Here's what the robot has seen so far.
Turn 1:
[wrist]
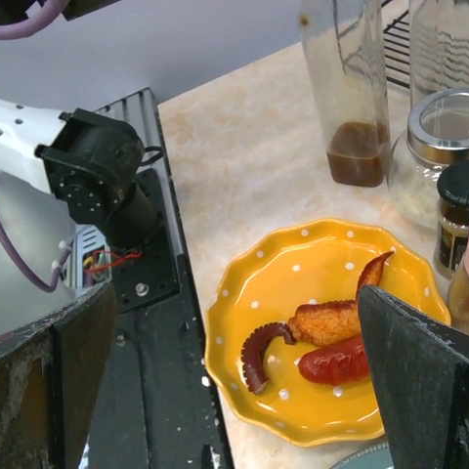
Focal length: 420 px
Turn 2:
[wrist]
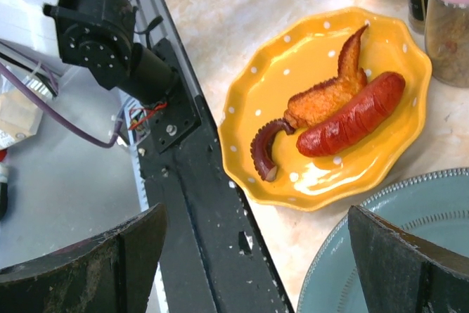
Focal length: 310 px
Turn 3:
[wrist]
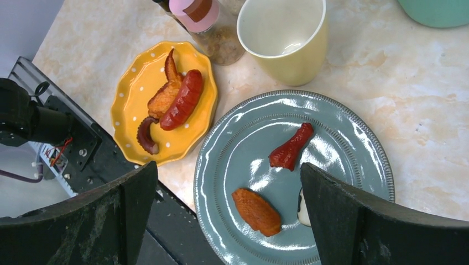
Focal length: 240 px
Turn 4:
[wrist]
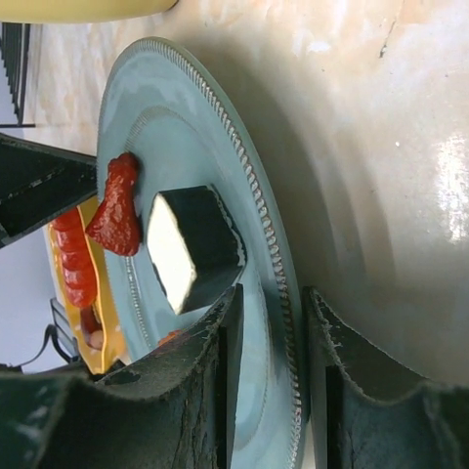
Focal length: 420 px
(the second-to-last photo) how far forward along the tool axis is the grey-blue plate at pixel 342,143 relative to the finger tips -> roughly 76 mm
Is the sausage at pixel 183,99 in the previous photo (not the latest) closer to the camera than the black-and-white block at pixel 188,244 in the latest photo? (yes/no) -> no
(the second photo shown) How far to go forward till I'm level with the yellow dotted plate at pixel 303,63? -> roughly 198 mm
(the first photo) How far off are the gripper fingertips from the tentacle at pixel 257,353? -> roughly 205 mm
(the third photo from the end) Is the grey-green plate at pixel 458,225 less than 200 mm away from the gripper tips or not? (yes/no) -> yes
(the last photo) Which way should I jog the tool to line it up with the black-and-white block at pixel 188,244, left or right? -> left
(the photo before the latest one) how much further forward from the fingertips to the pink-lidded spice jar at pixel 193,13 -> roughly 180 mm
